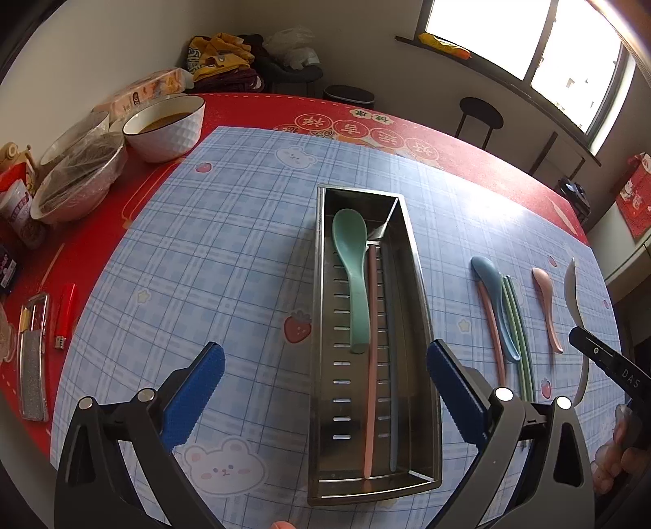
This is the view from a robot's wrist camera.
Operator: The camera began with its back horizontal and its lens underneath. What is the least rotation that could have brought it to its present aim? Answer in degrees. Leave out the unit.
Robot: 34
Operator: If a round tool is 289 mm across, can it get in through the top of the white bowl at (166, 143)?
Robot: no
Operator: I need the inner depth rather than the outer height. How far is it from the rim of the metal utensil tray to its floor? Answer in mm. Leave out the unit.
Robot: 39
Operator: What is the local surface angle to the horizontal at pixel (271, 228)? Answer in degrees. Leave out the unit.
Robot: 0
